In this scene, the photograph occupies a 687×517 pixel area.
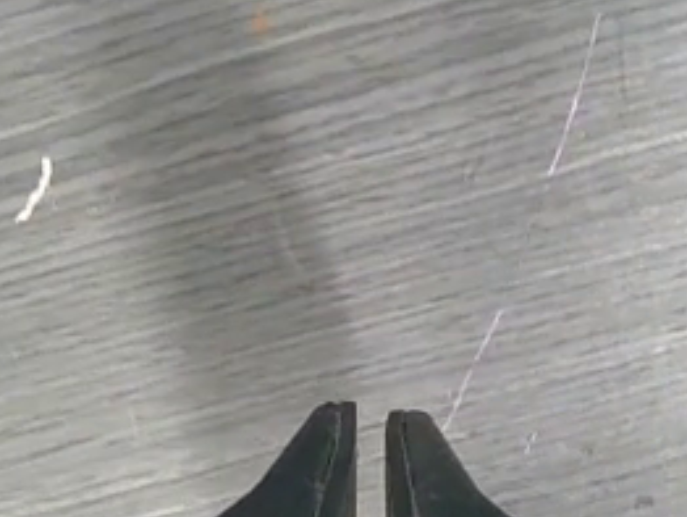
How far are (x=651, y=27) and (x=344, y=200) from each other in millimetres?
59

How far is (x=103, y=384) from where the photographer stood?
0.184 m

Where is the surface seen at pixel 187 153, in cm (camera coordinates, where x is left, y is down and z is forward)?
(2.6, -1.7, 17.5)

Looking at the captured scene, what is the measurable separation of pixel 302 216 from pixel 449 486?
78mm

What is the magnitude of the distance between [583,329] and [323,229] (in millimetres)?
49

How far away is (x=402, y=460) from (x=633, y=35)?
0.290 feet

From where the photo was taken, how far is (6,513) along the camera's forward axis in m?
0.189

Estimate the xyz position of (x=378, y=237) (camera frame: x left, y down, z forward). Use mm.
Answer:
(-6, -3, 178)

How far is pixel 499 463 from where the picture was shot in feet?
0.613

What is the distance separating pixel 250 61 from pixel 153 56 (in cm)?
1.6

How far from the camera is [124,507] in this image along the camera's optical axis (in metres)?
0.189

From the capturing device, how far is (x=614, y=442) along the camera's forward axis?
0.610ft

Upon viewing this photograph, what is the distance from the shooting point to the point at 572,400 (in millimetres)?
184

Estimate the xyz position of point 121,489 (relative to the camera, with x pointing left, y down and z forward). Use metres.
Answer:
(0.040, 0.042, 0.188)

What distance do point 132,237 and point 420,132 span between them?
0.052 metres

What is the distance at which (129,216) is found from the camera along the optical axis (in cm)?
17.8

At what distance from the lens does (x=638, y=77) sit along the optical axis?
17.2cm

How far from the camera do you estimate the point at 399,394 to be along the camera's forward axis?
0.604 feet
